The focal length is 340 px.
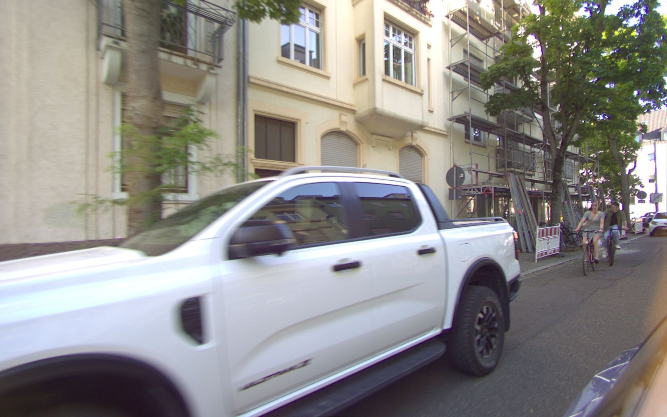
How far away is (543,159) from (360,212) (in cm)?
2262

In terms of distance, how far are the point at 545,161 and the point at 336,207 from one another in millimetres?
23081

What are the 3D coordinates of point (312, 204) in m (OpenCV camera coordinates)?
(-0.11, 0.00, 2.29)

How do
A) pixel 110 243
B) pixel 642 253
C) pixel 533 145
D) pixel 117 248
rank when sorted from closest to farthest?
pixel 117 248 < pixel 110 243 < pixel 642 253 < pixel 533 145

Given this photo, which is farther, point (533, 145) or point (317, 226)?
point (533, 145)

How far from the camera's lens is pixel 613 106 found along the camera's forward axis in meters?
14.0

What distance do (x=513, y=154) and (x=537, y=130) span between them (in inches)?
229

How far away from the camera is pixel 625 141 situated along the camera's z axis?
25.5 m

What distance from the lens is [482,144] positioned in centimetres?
1578

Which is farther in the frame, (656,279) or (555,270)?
(555,270)

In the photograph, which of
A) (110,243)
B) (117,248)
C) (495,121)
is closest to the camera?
(117,248)

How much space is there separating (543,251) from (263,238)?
10435mm

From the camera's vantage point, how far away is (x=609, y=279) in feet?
25.0

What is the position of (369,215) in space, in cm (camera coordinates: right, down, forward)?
(30, 8, 261)

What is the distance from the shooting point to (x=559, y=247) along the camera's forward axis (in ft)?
43.9

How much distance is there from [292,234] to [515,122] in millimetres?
19266

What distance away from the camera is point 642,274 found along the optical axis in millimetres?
8286

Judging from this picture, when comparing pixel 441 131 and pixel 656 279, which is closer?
pixel 656 279

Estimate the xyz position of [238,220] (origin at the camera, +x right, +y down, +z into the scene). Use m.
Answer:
(-0.49, 0.08, 1.87)

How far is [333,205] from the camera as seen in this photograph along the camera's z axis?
102 inches

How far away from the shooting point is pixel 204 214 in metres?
2.00

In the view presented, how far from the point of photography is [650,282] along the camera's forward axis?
7.14m

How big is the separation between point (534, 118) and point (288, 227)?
21686mm
